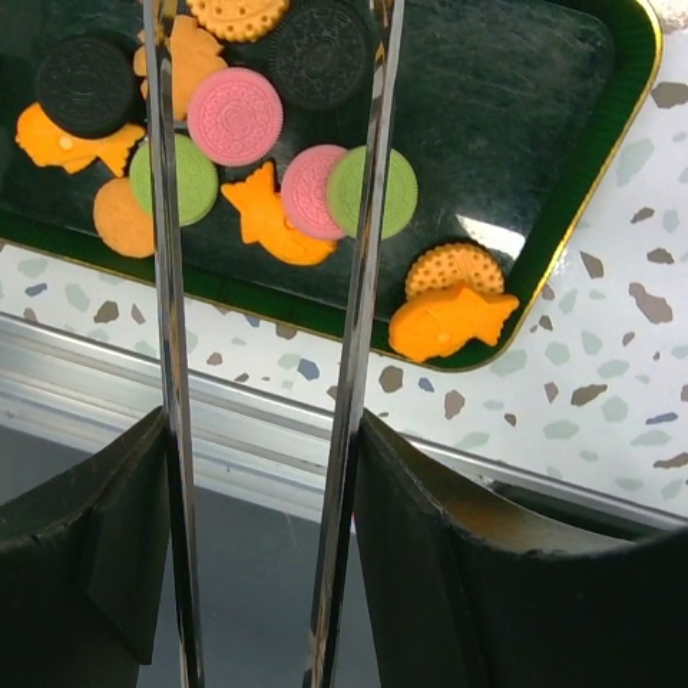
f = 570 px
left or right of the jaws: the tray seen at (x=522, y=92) right
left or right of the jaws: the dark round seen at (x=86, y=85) left
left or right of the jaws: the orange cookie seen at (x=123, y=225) left
